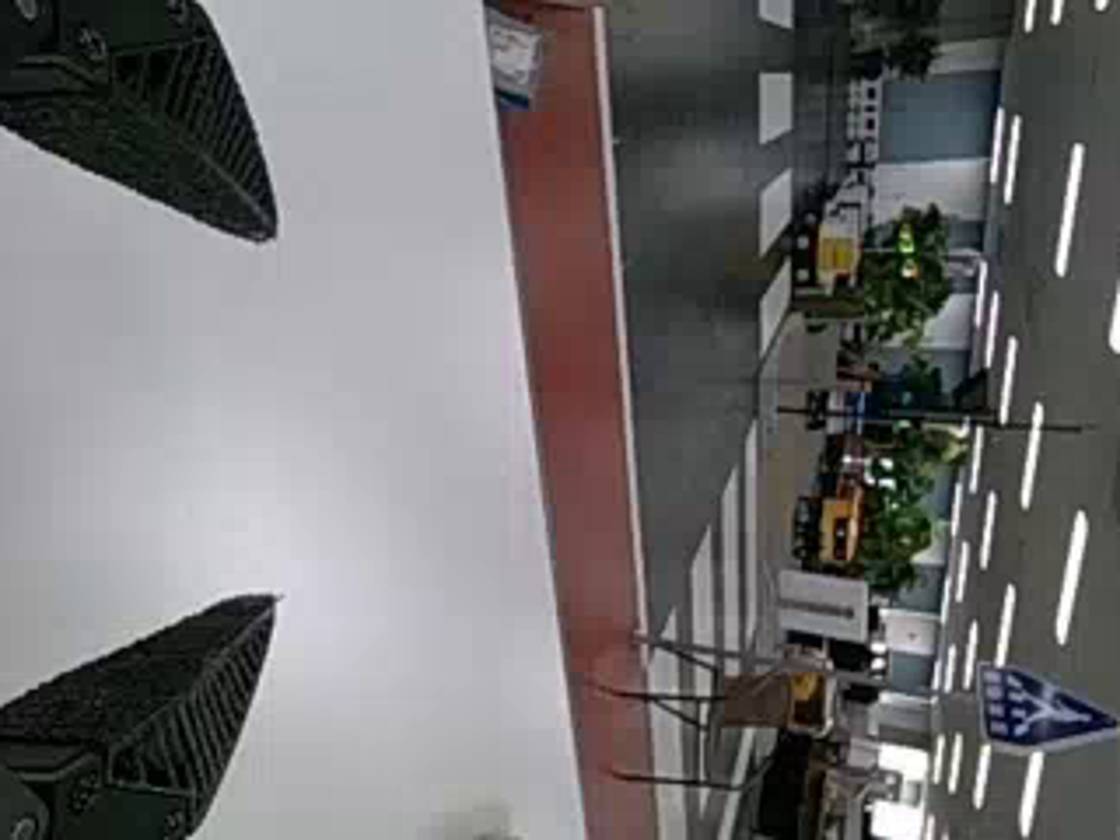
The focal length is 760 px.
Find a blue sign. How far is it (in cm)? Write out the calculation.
Position in the image: (1051, 708)
Edge pixels: (981, 712), (1104, 712)
Size in pixels = 1104 - 981 = 123 px
Real size ~ 52.9 cm
Depth = focal length * real size / size in pixels = 760 * 52.9 / 123 = 326.9 cm
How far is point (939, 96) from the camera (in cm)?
1306.4
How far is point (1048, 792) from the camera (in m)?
6.519
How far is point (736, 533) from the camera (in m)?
6.339
